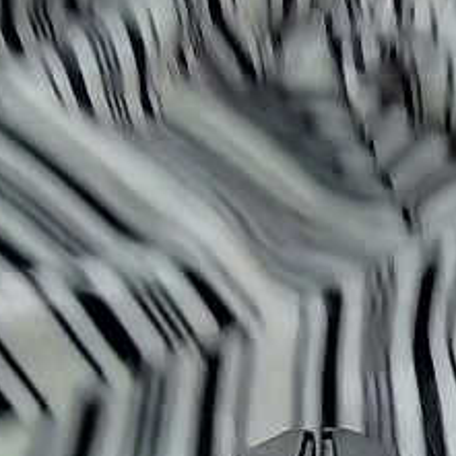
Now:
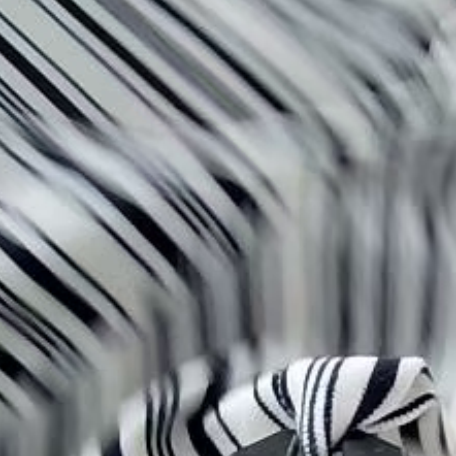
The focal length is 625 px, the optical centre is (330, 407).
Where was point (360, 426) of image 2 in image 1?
moved
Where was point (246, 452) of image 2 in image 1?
on the gripper
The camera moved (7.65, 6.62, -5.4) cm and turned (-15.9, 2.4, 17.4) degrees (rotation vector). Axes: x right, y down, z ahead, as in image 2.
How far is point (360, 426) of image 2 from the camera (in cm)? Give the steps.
Same point in image 1: it moved, so can't triangulate
Estimated depth ≈ 9.6 cm
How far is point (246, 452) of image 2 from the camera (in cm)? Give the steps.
Same point in image 1: it moves with the camera, so can't triangulate
Estimated depth ≈ 8.6 cm
